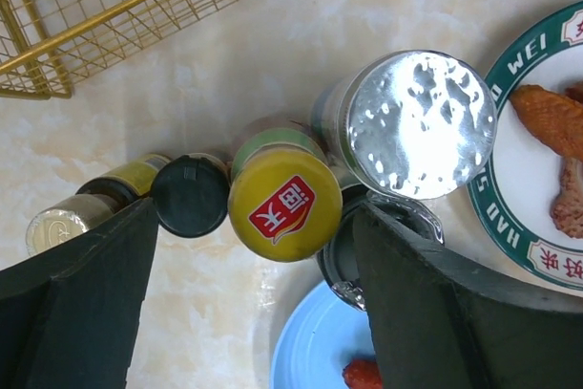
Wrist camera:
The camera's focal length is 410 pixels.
Q: How far does the yellow-capped bottle at (284, 203) lie from the point of view of this shot? In inches, please.
A: 4.6
Q: How far does the silver-lidded jar at (421, 121) lie from the point of view of this shot? In inches, please.
A: 6.0
Q: How far does the black-capped bottle at (191, 195) lie from the point of view of this shot? In inches, please.
A: 8.0
Q: Q: lateral offset of the silver-lidded jar at (421, 121) from the end effector's fingertips. In inches, please. Positive means left.
A: -2.5
Q: Horizontal alignment with the black-capped bottle at (191, 195) requires moving which way, left or right?
A: left
Q: Side offset from my fingertips to the yellow-capped bottle at (284, 203)? In inches, please. Count left as positive.
A: -0.4
